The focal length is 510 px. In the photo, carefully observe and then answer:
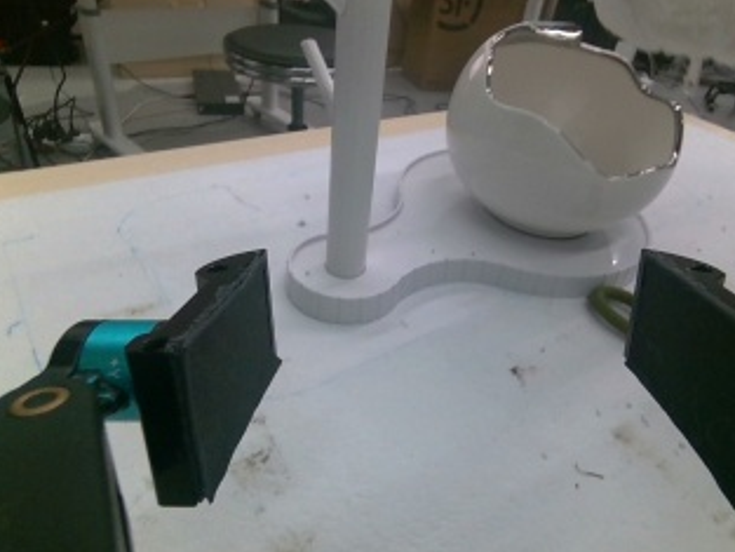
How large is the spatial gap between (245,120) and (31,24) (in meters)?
0.897

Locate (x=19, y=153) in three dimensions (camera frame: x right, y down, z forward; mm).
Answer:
(-877, -310, 1346)

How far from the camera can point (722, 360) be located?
0.074 m

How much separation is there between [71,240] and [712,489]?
12.49 inches

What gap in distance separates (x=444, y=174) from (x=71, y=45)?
2.318 meters

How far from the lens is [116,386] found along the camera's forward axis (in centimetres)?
7.8

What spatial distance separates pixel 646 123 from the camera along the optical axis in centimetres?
29.8

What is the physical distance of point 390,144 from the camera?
439 millimetres

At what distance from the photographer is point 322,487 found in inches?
6.91

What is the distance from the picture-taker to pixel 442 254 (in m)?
0.276

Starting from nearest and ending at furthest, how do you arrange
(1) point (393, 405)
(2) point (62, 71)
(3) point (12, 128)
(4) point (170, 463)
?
(4) point (170, 463), (1) point (393, 405), (3) point (12, 128), (2) point (62, 71)

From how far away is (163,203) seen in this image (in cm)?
31.3

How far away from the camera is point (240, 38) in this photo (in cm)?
106.8

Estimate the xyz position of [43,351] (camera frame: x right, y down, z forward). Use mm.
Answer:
(-129, 30, 213)

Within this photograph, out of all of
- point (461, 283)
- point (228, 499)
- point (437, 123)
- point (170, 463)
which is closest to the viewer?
point (170, 463)

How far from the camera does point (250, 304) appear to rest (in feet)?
0.308

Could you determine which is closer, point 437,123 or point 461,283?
point 461,283

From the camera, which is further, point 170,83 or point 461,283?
point 170,83

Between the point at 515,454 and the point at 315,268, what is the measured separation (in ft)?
0.415

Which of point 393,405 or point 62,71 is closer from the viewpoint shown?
point 393,405

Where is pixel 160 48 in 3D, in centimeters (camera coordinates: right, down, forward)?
(-62.6, -69.6, 159.0)

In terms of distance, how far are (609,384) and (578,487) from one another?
63 millimetres

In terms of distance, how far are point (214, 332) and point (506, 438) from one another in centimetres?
15.3
